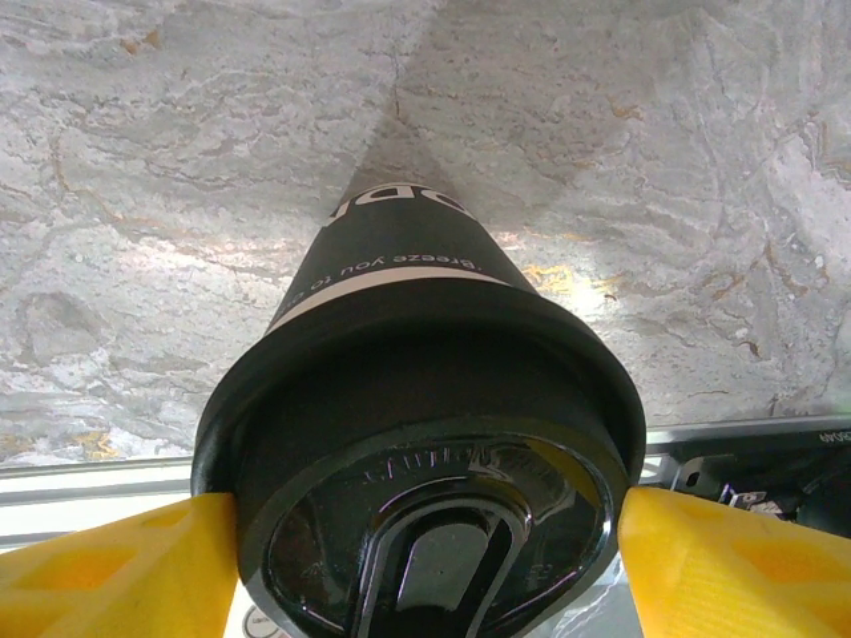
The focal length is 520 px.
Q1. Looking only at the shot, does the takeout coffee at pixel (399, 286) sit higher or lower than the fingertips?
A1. In the shot, the takeout coffee at pixel (399, 286) appears higher than the fingertips.

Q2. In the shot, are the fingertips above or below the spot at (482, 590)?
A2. In the shot, the fingertips are above the spot at (482, 590).

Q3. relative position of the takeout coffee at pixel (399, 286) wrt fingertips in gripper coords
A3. 0.6cm left, 4.1cm up and 0.9cm forward from the fingertips.

